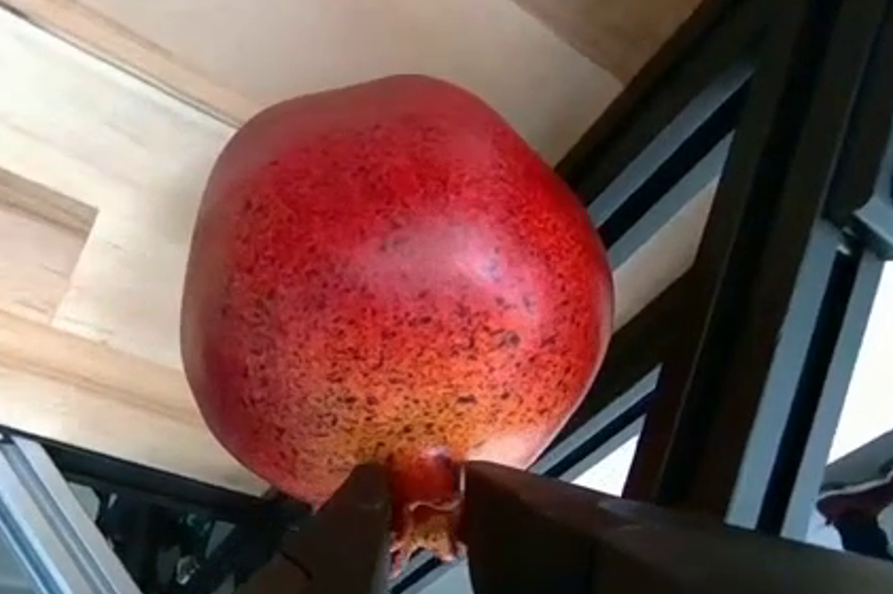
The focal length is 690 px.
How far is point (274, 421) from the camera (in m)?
0.11
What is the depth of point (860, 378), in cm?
23.4
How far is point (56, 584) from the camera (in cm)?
22.0
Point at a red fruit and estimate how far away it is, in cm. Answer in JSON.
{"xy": [395, 308], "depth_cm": 10.2}
